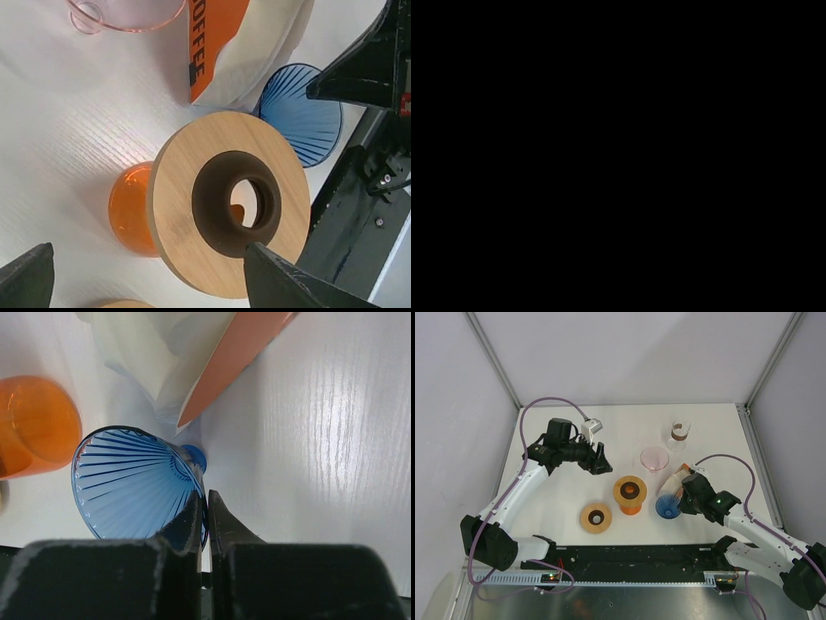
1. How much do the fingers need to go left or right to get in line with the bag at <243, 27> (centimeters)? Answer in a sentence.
The lateral offset of the bag at <243, 27> from the gripper fingertips is 7.8 centimetres right.
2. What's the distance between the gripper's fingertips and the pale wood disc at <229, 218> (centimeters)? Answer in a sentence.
Right now, the pale wood disc at <229, 218> is 10.7 centimetres from the gripper tips.
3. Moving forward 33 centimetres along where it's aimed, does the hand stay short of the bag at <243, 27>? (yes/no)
No
